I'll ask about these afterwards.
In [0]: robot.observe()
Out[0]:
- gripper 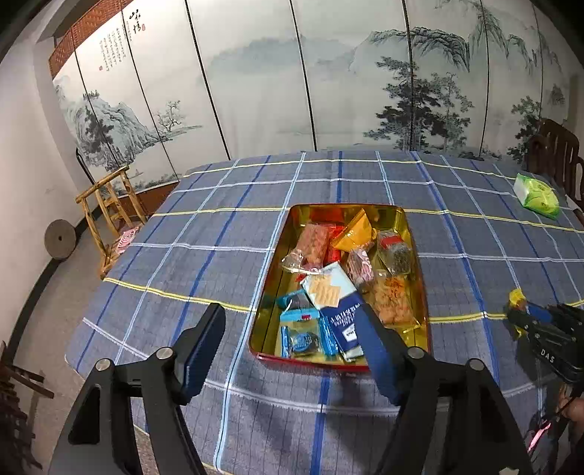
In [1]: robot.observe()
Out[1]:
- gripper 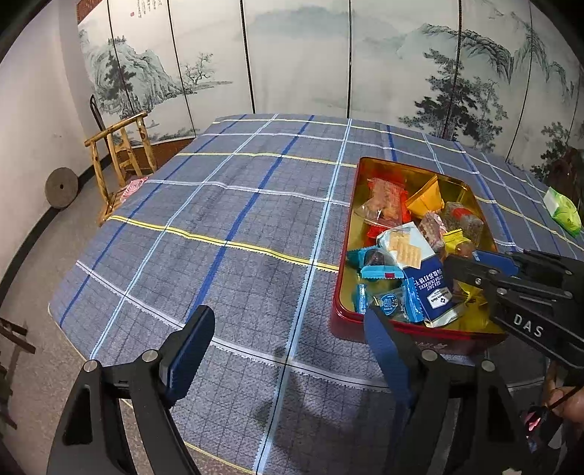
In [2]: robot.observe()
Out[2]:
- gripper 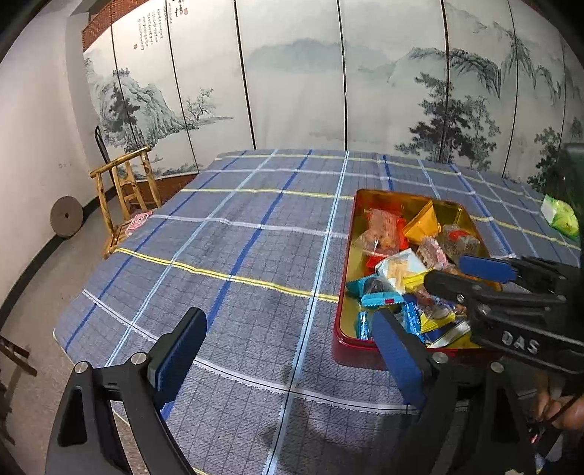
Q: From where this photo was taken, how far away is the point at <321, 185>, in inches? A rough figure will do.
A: 17
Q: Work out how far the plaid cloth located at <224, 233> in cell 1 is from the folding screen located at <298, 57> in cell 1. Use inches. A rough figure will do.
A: 40
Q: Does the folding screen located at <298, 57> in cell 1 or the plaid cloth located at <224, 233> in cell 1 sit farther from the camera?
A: folding screen
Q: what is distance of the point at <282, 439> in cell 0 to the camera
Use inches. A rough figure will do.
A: 6
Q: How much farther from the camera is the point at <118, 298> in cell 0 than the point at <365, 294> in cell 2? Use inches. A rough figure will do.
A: 5
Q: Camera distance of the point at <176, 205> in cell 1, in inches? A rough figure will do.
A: 13
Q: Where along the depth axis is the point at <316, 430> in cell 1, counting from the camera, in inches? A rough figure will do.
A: 5
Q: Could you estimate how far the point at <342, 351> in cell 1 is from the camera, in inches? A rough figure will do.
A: 7
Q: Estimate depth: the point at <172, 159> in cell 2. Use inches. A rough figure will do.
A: 56
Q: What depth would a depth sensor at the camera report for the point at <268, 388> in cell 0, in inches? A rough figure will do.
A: 8
